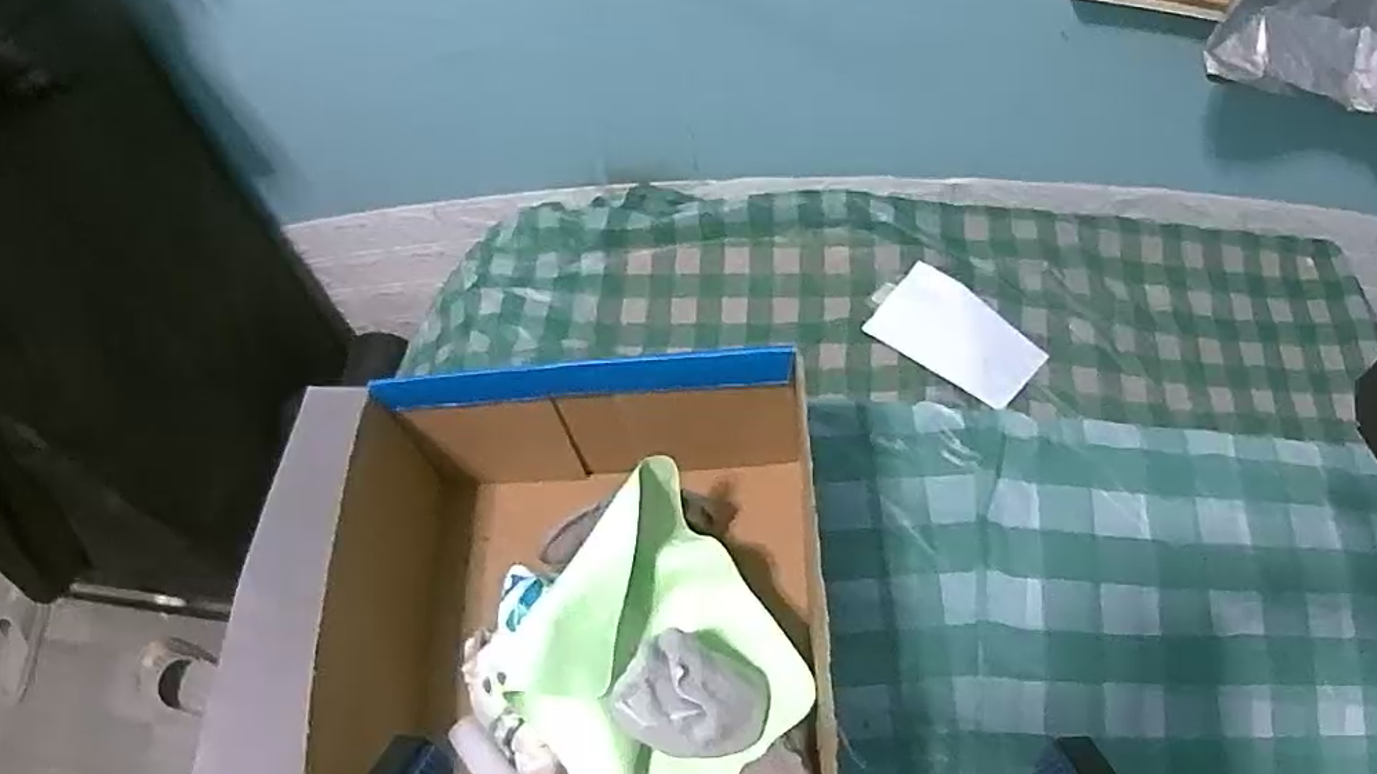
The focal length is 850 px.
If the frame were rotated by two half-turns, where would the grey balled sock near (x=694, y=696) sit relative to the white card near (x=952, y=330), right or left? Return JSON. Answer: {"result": "left"}
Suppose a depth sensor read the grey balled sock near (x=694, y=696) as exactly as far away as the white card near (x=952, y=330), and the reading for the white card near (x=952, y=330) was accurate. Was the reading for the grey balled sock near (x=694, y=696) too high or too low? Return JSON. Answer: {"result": "too high"}
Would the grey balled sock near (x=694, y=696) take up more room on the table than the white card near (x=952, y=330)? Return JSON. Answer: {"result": "no"}
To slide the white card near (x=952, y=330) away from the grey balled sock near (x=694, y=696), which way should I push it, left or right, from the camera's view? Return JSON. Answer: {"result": "right"}
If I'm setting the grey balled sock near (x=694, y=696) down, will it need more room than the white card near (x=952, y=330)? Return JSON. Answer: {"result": "no"}
